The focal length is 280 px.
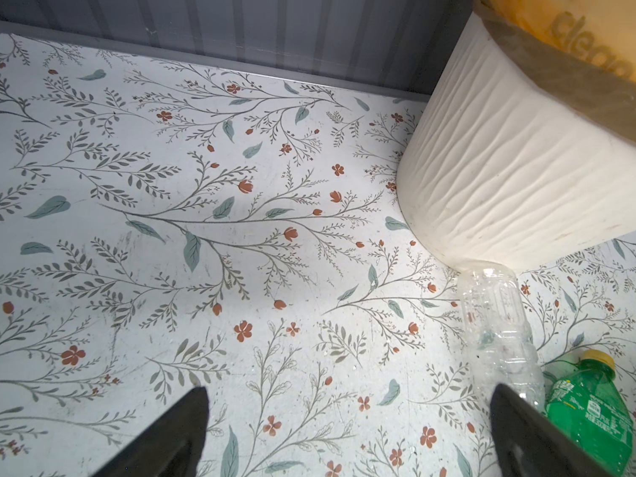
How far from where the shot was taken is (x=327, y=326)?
0.941ft

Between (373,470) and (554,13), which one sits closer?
(554,13)

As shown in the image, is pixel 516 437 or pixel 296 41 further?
pixel 296 41

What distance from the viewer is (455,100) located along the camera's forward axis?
23.5 cm

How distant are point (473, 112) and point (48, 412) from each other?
1.263 feet

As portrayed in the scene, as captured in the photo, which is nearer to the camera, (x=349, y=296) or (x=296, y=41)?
(x=349, y=296)

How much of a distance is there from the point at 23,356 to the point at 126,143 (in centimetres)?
20.3

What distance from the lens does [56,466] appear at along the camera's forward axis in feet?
0.724

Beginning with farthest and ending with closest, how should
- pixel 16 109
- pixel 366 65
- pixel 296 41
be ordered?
pixel 366 65, pixel 296 41, pixel 16 109

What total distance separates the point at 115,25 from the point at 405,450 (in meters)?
0.584

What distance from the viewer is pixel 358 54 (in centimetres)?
44.1

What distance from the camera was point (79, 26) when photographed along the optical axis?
0.412 meters

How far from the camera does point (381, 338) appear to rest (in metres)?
0.290

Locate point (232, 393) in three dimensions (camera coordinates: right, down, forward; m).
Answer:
(-0.071, 0.124, 0.253)

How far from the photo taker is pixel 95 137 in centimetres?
33.3

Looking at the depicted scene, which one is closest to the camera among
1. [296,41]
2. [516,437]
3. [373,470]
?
[516,437]

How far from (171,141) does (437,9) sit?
15.30 inches

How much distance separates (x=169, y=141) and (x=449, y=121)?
11.89 inches

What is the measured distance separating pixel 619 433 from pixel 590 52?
32.0 centimetres

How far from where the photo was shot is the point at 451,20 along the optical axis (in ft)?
1.296

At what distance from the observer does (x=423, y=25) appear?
15.82 inches

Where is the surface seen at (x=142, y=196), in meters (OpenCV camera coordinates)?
(-0.177, -0.040, 0.314)

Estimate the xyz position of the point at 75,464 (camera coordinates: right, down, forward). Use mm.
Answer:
(-170, 150, 222)
